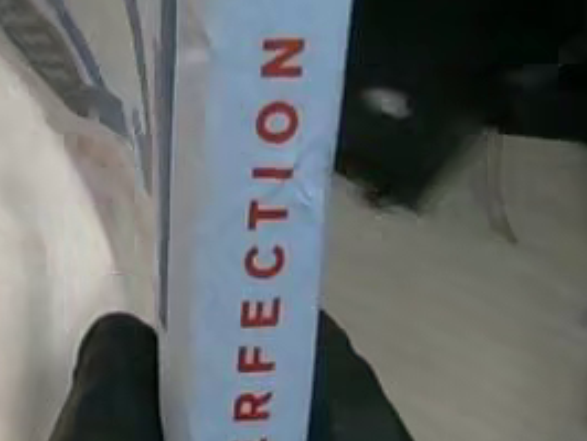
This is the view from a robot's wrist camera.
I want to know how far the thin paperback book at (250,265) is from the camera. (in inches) about 2.6 inches
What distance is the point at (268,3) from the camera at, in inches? about 2.4 inches
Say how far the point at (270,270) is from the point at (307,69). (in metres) about 0.015 metres
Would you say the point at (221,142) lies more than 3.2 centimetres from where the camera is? yes
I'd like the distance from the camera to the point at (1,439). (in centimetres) about 44.7 centimetres
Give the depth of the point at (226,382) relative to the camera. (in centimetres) about 6.8 centimetres
